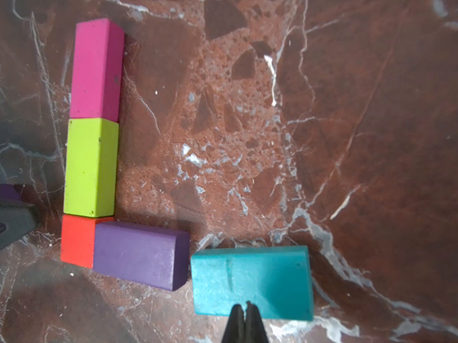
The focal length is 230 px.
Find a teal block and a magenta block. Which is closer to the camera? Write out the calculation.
Teal block: pixel (263, 276), depth: about 11.0 cm
Magenta block: pixel (99, 35), depth: about 15.0 cm
Compare the depths: 11.0 < 15.0
Closer to the camera: teal block
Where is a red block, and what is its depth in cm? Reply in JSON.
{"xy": [78, 227], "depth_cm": 15.1}
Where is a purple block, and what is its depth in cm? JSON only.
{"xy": [138, 253], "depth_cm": 13.5}
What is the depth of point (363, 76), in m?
0.112
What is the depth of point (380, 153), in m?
0.109
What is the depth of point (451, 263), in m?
0.099
